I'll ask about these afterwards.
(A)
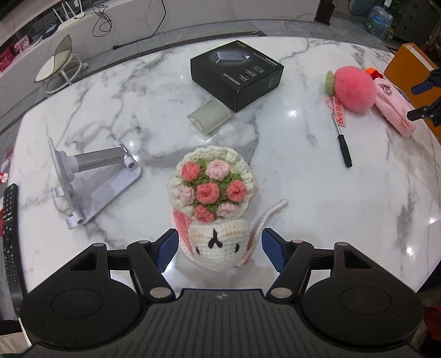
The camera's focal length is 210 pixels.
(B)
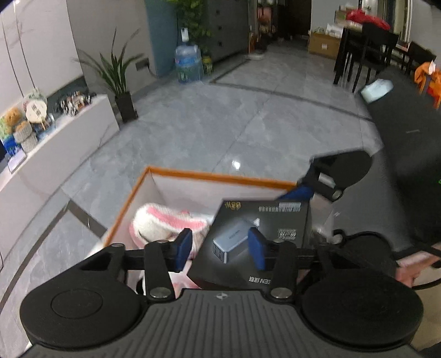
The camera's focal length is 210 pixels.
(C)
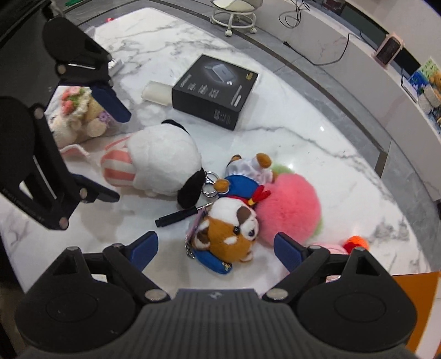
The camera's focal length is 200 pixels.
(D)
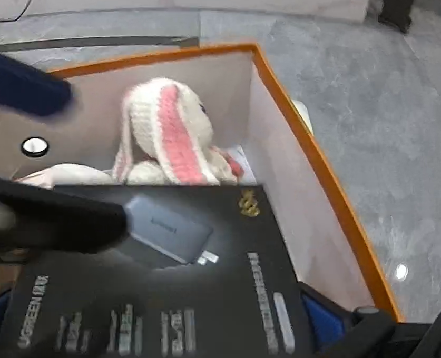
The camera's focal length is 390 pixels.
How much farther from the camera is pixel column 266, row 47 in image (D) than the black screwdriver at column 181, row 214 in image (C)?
886 millimeters

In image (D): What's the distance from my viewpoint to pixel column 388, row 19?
~1250 millimeters

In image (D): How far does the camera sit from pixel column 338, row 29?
~1195 millimeters

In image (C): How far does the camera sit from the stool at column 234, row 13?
~867 millimeters

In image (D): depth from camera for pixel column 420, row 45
~1179 millimeters

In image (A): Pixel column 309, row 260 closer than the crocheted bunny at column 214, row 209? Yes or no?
Yes

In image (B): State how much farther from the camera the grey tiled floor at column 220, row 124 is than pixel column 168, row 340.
~1132 millimeters

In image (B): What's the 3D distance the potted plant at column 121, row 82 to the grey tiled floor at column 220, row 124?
~736 millimeters

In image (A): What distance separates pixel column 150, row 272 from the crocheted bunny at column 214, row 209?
~86 millimeters

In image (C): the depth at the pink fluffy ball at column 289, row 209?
~188 millimeters

